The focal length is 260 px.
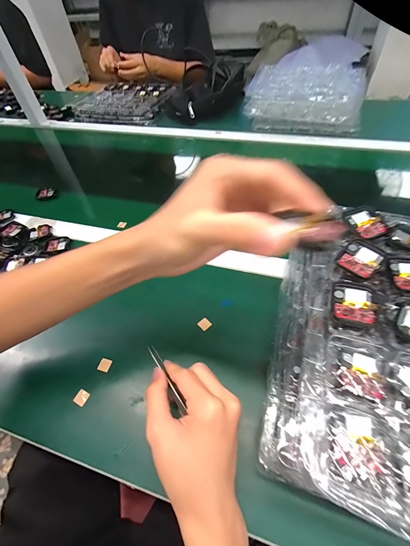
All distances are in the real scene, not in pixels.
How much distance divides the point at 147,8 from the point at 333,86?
2.675 ft

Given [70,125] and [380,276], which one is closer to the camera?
[380,276]

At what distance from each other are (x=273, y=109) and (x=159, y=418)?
743 millimetres

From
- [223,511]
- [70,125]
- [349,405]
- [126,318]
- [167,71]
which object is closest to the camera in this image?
[349,405]

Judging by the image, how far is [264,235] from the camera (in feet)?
0.46

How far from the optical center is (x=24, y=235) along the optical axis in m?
0.50

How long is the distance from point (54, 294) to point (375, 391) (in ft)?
0.92

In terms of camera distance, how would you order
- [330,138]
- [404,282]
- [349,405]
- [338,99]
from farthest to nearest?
[330,138], [338,99], [404,282], [349,405]

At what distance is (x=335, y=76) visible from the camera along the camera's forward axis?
72.0 centimetres

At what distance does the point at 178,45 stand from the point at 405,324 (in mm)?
1227

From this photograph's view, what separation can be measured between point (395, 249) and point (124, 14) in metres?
1.24

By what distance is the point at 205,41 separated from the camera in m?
1.02

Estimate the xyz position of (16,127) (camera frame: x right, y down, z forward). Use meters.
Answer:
(-0.640, -0.496, 0.886)

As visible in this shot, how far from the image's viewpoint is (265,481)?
0.867 ft

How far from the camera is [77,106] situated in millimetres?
863

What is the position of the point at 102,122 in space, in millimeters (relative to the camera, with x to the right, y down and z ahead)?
(-324, -478, 825)

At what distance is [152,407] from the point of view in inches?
9.77

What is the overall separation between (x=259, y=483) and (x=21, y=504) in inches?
14.66

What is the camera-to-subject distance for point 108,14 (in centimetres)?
96.0

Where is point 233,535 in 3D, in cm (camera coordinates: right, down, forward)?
(2.3, 21.6, 21.5)

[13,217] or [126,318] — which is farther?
[13,217]

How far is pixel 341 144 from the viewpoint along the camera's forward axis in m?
0.70

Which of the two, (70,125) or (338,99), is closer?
(338,99)
